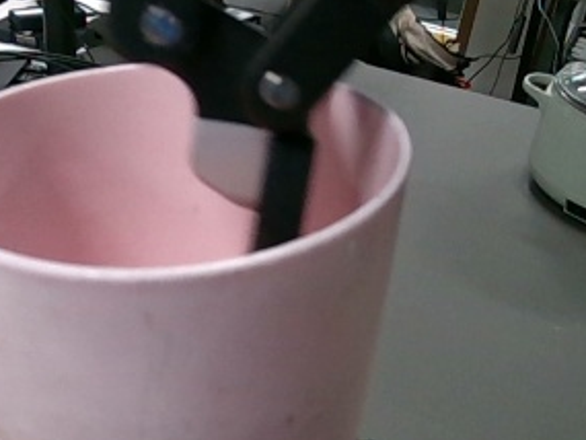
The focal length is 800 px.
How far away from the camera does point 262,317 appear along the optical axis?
89 millimetres

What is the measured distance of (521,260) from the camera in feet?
2.881

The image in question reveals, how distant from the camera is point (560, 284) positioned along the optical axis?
2.781ft

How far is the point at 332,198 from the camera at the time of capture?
141 mm

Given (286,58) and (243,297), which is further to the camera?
(286,58)

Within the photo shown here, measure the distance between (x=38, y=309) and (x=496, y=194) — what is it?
0.959m

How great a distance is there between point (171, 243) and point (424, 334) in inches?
24.48

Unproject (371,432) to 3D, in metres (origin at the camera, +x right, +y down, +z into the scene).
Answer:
(0.061, 0.168, 0.635)

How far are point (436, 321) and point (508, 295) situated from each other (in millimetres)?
99

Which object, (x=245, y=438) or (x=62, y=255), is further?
(x=62, y=255)

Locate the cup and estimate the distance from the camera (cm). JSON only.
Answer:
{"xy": [163, 373], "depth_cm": 9.0}

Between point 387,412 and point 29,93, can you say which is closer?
point 29,93

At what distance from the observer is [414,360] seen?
71.5cm

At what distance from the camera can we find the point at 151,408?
0.094 m

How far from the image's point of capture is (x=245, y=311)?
8.8cm

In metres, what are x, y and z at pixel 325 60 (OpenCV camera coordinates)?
(0.005, -0.024, 0.121)

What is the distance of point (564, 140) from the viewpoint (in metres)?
0.948
